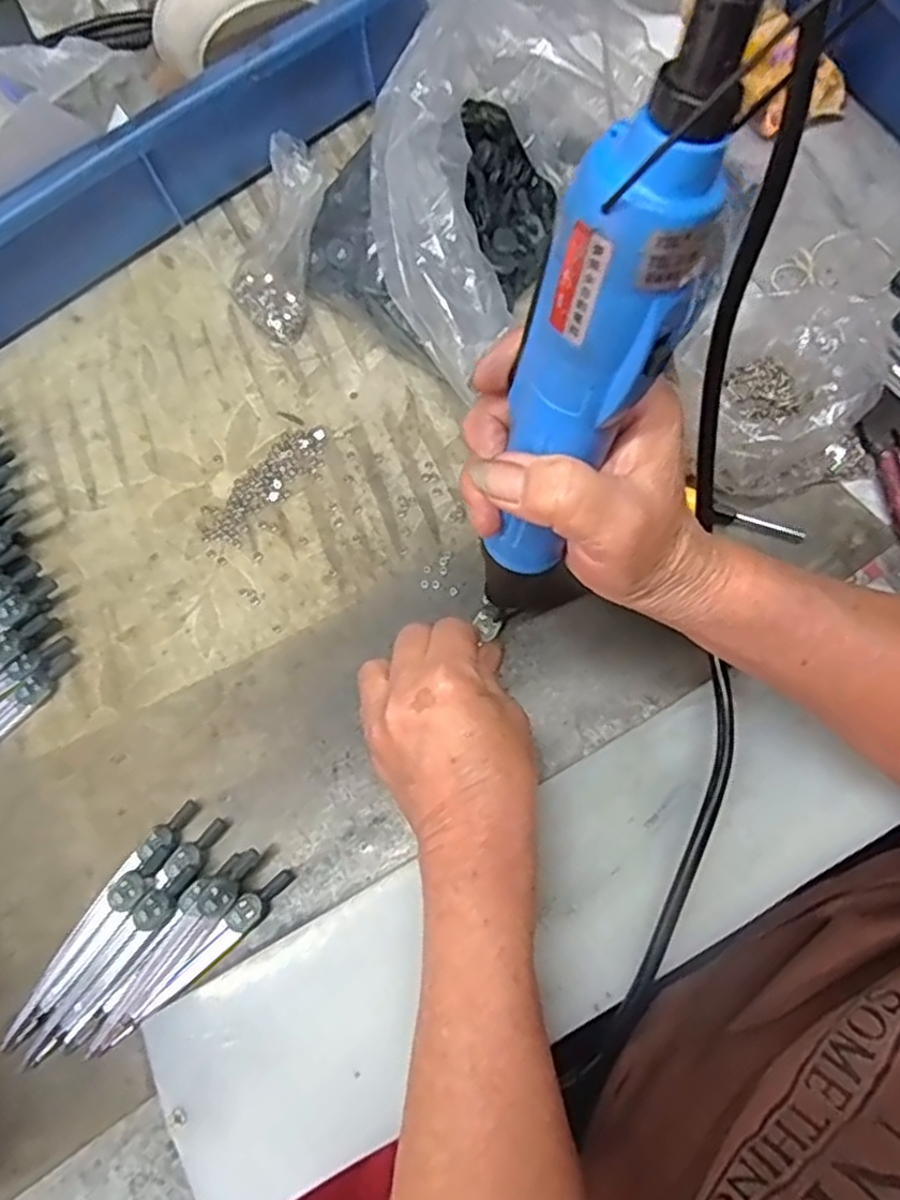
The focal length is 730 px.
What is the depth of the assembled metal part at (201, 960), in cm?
33.5
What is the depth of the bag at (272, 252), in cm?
41.9
